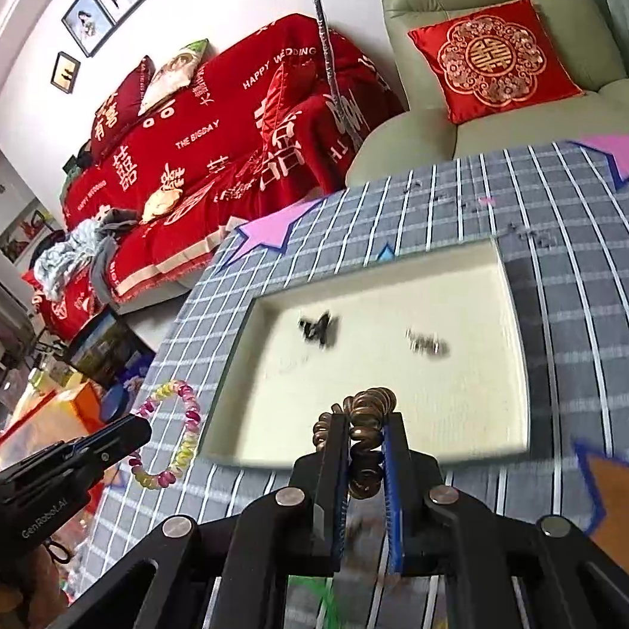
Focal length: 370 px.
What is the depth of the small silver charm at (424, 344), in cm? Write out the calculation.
Actual size ~ 3.5 cm
Edge pixels: (410, 341), (447, 349)
Apparent size = sqrt((447 - 410)**2 + (349 - 341)**2) = 38 px
Depth = focal length * actual size / apparent size = 370 * 3.5 / 38 = 34.1 cm
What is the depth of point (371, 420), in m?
0.122
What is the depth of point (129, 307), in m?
1.705
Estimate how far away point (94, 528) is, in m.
0.348
